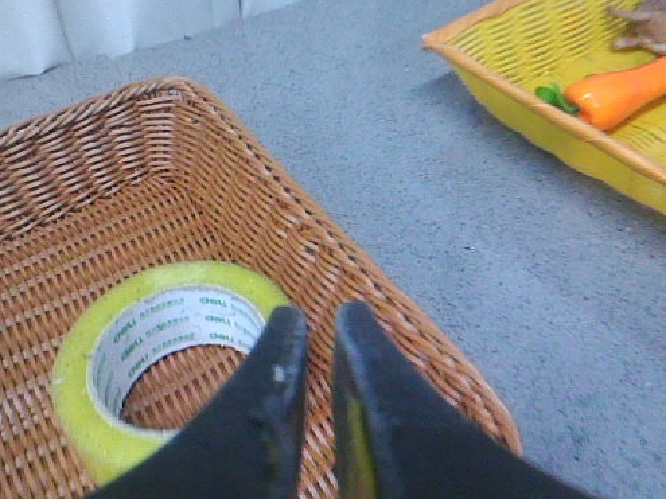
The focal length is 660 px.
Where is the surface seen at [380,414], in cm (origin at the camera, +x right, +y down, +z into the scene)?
(0.5, 1.8, 7.7)

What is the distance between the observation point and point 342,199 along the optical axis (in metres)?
0.457

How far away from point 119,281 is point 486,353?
0.214m

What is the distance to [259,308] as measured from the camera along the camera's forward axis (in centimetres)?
31.1

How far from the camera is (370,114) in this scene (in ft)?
1.720

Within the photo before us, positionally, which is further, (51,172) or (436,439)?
(51,172)

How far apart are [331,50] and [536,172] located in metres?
0.229

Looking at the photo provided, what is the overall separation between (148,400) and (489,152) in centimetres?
29.4

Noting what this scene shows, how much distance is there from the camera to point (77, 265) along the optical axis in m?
0.398

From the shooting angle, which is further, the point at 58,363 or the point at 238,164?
the point at 238,164

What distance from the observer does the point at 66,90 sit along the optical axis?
1.812 ft

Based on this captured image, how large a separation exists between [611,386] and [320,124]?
0.279m

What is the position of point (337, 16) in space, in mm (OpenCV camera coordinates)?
(4, -229, 637)

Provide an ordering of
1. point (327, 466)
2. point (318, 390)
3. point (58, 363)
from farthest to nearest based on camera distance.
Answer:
point (318, 390) → point (327, 466) → point (58, 363)

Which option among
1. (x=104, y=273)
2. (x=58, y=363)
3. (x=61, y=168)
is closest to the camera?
(x=58, y=363)

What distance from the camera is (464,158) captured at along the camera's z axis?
1.590ft

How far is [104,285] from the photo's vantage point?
0.388 m

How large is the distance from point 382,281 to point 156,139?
0.693ft

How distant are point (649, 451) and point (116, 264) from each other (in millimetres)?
302

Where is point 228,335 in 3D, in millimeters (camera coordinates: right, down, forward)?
(-54, 44, 344)

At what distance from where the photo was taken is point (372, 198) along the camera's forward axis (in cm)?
45.8

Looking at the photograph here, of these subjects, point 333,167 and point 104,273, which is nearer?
point 104,273

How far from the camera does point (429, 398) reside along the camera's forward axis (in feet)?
0.265
